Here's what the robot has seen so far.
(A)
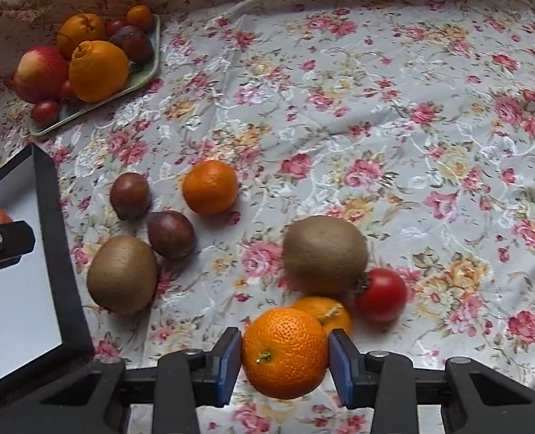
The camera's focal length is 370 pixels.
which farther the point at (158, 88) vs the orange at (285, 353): the point at (158, 88)
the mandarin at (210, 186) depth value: 26 cm
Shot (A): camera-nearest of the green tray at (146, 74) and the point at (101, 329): the point at (101, 329)
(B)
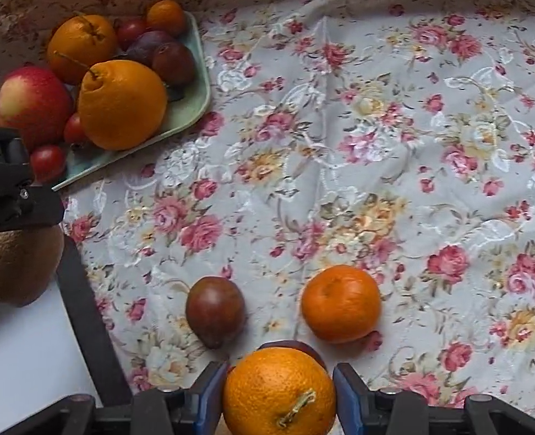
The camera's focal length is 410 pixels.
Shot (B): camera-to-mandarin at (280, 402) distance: 11 cm
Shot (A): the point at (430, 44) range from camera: 32 cm
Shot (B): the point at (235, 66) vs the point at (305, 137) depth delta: 4 cm
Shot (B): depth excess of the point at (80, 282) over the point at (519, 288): 6 cm
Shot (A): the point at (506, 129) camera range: 26 cm
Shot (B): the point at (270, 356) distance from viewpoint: 12 cm
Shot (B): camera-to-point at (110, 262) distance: 28 cm
